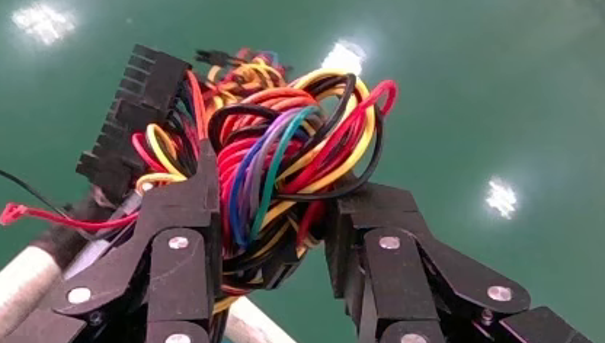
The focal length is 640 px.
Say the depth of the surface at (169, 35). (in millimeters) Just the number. 1837
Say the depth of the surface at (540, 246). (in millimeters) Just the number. 2516
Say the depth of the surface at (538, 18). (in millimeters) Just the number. 3681
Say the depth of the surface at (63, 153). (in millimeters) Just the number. 1426
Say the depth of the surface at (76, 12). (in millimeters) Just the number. 1655
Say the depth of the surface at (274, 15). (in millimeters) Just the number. 2200
